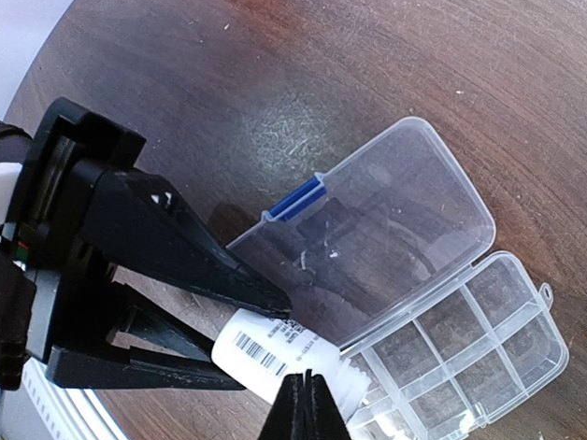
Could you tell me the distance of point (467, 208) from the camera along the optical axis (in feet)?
0.432

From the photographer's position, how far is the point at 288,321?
113 mm

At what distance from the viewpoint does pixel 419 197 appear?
5.52 inches

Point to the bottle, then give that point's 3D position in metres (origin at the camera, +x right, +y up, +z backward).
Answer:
[281,354], at (-0.004, -0.045, -0.100)

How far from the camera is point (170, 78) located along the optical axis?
204 mm

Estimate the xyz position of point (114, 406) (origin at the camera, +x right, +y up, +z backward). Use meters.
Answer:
(-0.138, -0.143, -0.187)

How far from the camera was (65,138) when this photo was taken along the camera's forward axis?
7.5 centimetres

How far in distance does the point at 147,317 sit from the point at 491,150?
17.9 cm

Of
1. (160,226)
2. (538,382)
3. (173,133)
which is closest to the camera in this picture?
(160,226)

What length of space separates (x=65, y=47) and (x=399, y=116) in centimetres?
40.4

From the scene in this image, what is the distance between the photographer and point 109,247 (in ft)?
0.258

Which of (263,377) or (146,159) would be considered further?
(146,159)

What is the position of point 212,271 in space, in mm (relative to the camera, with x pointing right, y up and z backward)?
(-25, -16, -95)

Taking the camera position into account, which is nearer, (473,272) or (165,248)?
(165,248)

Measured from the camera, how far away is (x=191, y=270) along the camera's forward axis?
0.091 metres

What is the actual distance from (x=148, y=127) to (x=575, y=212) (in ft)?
0.872

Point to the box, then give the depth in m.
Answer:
(472, 341), 0.123 m

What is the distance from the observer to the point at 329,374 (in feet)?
0.320

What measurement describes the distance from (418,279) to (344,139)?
3.05 inches
